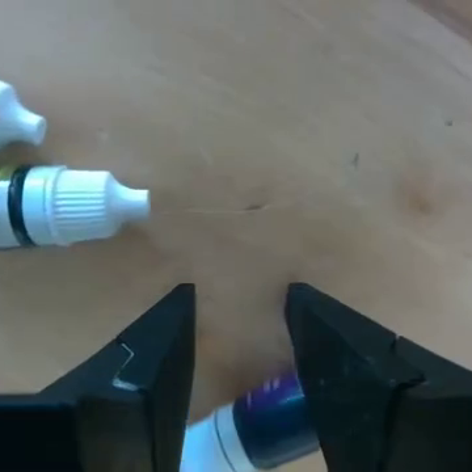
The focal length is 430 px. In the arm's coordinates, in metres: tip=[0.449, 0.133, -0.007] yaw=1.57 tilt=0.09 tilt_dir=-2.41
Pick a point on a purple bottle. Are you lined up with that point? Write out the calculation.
Purple bottle: pixel (253, 437)
Where the gripper would land: (253, 308)
Offset right in the image ≈ 0.001 m
Offset up in the image ≈ -0.025 m
Image right, in the arm's axes = (cos(yaw), sin(yaw)) = (cos(1.57), sin(1.57)) = (0.001, 1.000)
Image up, in the arm's axes = (-sin(yaw), cos(yaw)) = (-1.000, 0.001)
Move = offset right · image right + offset up · image up = 0.001 · (0.001, 1.000) + (-0.025) · (-1.000, 0.001) = (0.025, 0.001) m
New position = tip + move = (0.449, 0.133) + (0.025, 0.001) = (0.474, 0.134) m
Length of the move = √(0.025² + 0.001²) = 0.025 m
Lined up (within 0.02 m)? 0.025 ≥ 0.02, so no
